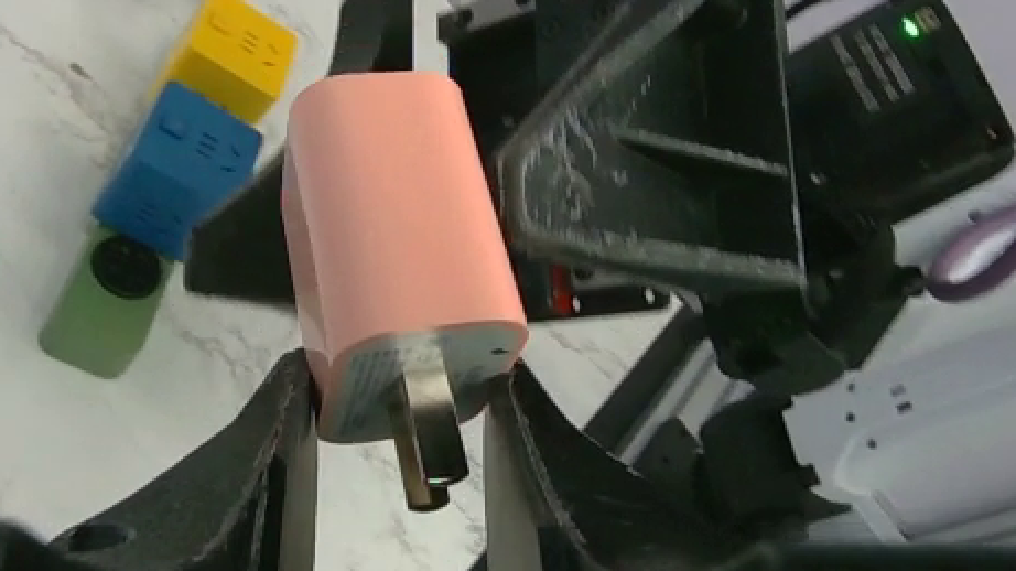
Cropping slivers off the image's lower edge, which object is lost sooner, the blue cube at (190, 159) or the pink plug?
The pink plug

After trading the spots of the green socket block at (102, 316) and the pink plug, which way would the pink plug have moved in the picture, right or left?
Left

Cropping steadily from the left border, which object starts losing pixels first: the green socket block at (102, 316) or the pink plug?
The green socket block

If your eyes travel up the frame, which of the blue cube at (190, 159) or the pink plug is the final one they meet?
The blue cube

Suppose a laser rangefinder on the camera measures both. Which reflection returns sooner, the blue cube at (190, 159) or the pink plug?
The pink plug

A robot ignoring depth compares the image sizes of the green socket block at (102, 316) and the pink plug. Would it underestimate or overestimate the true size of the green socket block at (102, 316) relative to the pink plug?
Underestimate

